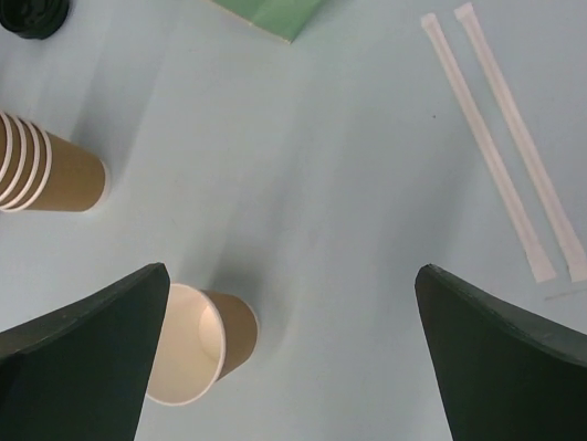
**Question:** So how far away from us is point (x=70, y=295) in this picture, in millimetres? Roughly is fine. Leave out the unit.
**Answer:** 475

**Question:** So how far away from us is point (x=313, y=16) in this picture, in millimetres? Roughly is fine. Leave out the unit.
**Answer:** 416

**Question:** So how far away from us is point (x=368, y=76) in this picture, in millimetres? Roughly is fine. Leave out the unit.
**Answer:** 389

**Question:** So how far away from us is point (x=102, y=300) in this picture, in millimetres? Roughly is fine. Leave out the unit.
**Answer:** 108

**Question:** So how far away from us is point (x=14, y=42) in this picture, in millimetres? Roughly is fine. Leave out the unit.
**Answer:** 564

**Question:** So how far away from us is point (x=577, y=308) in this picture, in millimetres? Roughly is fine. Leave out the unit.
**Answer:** 310

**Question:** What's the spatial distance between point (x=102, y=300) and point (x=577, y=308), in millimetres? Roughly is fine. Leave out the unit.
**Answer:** 328

